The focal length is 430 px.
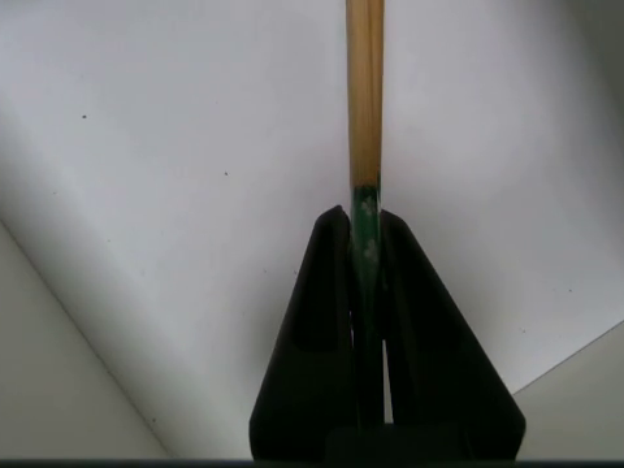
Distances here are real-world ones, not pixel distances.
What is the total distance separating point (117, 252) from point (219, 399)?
86 millimetres

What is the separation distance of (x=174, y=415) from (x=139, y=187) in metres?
0.111

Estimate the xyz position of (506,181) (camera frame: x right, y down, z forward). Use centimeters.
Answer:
(9.9, -2.7, 21.1)

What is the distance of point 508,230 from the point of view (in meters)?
0.214

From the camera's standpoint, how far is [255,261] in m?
0.204

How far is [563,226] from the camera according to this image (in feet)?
0.708

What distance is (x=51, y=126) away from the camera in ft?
0.618

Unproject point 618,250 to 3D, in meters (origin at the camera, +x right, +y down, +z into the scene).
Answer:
(0.165, 0.009, 0.219)

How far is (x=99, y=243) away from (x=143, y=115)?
0.062 metres

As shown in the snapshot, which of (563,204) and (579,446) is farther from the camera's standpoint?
(563,204)

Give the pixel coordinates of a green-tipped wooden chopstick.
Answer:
[364,90]

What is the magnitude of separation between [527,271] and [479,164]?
62 mm

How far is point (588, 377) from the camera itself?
19.9 centimetres

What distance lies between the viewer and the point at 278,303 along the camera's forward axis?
0.207 meters

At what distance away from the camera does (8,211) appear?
19.2 cm

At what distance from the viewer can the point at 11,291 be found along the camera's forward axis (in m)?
0.173

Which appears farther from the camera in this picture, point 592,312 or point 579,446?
point 592,312
